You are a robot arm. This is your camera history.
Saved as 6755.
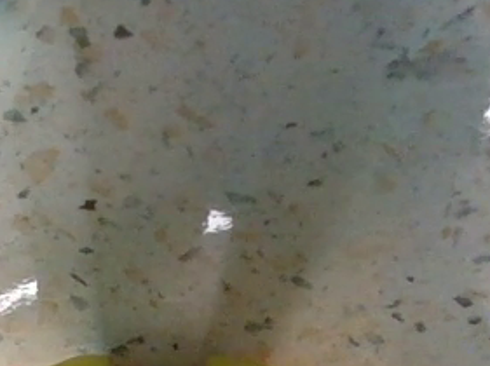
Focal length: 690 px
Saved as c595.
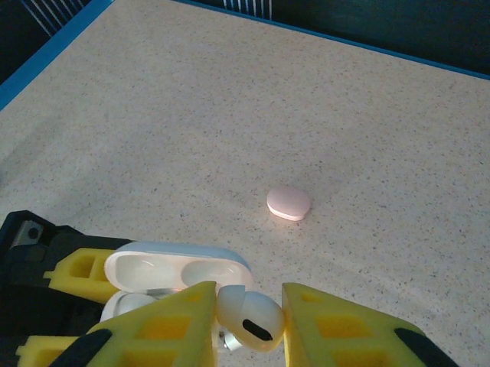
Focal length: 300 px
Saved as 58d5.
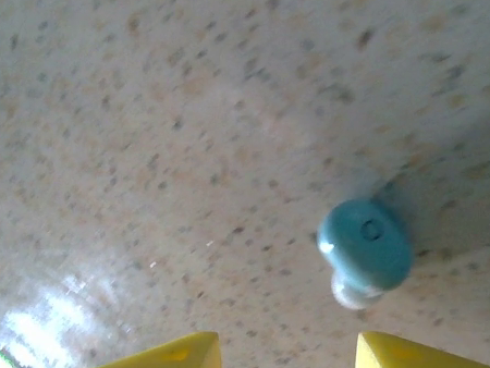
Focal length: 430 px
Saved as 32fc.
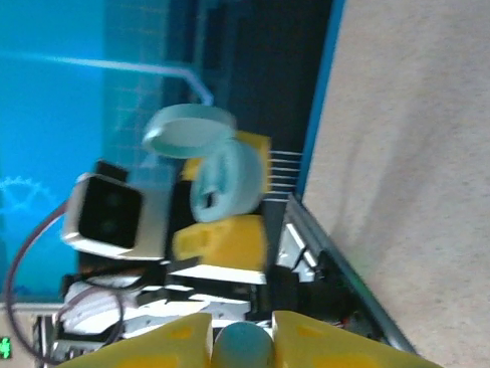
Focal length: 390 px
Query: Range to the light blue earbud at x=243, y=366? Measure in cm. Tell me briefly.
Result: The camera is 8.3 centimetres from the light blue earbud at x=243, y=366.
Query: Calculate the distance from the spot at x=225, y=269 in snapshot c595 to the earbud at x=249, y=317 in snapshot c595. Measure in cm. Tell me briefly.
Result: My estimate is 3.7 centimetres.
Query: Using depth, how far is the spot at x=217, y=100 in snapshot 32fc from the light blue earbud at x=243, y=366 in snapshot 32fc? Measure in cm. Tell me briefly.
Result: They're about 72.2 centimetres apart.
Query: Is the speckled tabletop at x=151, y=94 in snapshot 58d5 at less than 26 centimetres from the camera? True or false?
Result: true
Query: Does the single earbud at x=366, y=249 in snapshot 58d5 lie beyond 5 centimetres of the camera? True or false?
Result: true
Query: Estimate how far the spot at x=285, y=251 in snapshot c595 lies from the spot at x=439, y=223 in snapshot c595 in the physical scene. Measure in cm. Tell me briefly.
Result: roughly 20.5 centimetres
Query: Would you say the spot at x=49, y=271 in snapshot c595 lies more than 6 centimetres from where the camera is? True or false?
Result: true
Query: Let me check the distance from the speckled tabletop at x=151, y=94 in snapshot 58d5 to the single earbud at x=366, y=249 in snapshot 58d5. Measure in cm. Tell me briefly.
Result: About 6.6 centimetres apart.
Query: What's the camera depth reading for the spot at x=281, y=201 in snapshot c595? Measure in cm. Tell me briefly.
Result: It's 40.4 centimetres away.
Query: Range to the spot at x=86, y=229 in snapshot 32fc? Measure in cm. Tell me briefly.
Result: Around 23.2 centimetres.
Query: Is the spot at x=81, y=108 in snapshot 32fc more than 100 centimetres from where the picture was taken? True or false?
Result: false
